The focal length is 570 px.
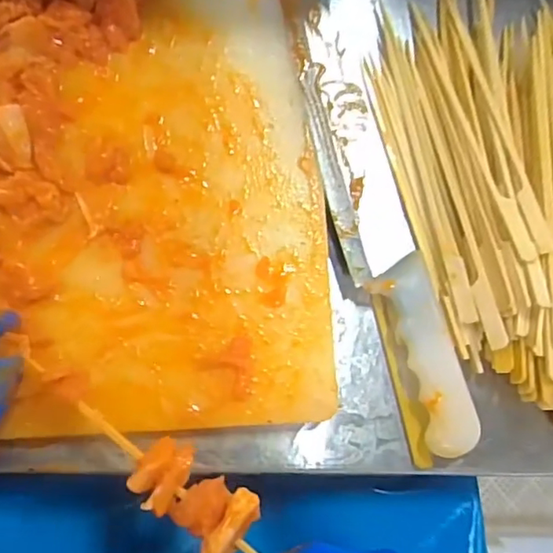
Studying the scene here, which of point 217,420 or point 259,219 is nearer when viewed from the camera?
point 217,420

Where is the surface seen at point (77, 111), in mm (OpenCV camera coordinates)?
(-116, -95, 335)

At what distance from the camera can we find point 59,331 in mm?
306

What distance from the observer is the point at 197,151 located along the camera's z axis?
343 mm

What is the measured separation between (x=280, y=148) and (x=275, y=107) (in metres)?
0.03

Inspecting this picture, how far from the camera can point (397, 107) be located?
1.233ft

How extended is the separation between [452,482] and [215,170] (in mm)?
264

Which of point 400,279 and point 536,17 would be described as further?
point 536,17

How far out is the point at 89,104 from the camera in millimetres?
337

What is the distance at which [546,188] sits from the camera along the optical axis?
359mm

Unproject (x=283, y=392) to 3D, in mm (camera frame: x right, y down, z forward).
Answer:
(4, 66, 318)

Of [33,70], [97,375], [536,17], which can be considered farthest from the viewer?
[536,17]

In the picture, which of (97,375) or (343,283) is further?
(343,283)

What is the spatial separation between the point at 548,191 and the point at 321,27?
0.17 m

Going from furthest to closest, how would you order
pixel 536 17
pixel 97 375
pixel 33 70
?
1. pixel 536 17
2. pixel 33 70
3. pixel 97 375

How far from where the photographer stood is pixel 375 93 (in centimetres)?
37.4

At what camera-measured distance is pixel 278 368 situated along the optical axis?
319 mm

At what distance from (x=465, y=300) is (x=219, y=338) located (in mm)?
149

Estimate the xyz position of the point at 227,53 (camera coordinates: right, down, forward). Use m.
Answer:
(-0.030, -0.134, 0.358)

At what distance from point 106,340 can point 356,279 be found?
0.15m

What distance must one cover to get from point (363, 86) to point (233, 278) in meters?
0.15

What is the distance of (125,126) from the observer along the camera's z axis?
1.115 ft

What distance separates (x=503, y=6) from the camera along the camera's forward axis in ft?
1.35
